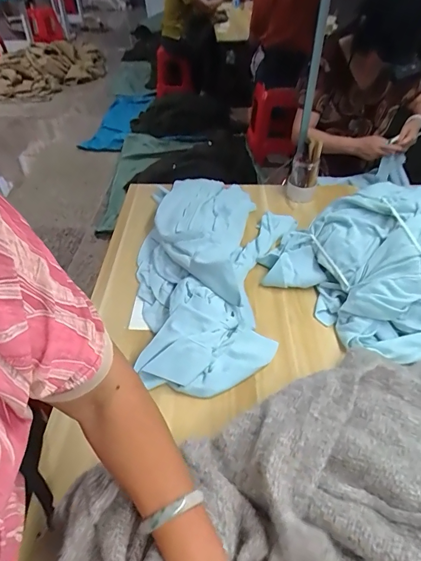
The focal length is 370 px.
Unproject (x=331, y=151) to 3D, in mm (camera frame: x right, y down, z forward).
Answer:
(431, -461, 1324)

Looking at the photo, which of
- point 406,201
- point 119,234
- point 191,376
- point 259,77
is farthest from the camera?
point 259,77

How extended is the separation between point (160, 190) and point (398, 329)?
0.702 meters

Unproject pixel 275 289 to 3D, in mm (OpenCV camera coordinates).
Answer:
(143, 19, 810)

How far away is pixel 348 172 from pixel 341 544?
4.027 ft

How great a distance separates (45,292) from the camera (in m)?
0.263

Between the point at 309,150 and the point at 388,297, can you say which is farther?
the point at 309,150

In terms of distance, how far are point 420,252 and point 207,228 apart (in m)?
0.422

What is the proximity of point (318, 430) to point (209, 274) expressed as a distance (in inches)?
14.05

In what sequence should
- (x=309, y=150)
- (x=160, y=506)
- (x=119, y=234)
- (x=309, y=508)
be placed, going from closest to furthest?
(x=160, y=506) < (x=309, y=508) < (x=309, y=150) < (x=119, y=234)

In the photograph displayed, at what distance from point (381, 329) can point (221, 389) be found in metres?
0.315

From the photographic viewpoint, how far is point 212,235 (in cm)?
79.7

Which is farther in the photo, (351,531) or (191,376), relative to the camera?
(191,376)

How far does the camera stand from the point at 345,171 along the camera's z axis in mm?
1339

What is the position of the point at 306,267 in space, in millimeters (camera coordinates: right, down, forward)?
(210, -28, 807)

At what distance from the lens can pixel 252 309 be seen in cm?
76.0

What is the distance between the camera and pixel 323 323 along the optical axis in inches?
29.66

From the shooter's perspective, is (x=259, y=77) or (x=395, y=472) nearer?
(x=395, y=472)

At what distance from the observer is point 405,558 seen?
335 millimetres

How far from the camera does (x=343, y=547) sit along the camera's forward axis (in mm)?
374

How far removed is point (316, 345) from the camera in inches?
27.85

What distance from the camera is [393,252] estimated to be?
69.5 cm

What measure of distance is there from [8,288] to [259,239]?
0.747 meters
